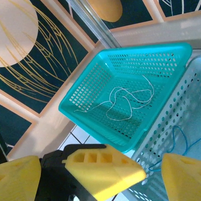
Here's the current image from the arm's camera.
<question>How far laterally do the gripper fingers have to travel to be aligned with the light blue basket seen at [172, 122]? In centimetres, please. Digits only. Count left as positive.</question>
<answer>-14.8</answer>
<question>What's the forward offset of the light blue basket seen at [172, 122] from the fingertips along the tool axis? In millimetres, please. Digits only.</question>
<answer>207</answer>
